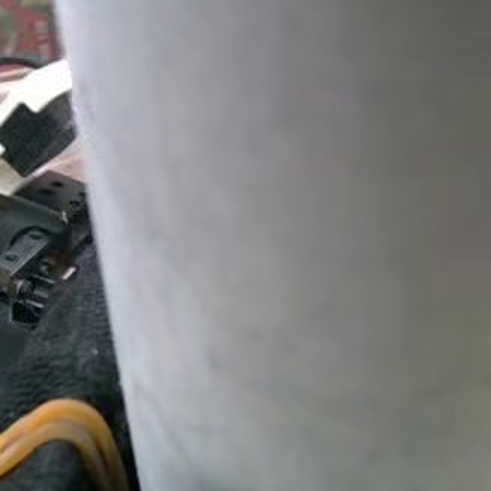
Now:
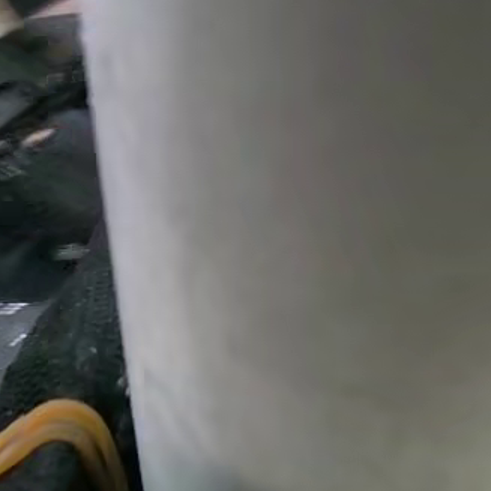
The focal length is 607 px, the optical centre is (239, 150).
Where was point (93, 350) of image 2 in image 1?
on the gripper
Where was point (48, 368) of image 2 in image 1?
on the gripper
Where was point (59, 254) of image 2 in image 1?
hidden
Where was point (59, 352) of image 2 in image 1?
on the gripper
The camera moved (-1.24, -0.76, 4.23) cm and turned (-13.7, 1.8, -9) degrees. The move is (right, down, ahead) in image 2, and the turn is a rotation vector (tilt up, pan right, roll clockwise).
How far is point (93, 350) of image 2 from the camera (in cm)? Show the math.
In image 1: it moves with the camera, so can't triangulate
Estimated depth ≈ 6.8 cm
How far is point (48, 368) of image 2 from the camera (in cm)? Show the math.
In image 1: it moves with the camera, so can't triangulate
Estimated depth ≈ 6.6 cm
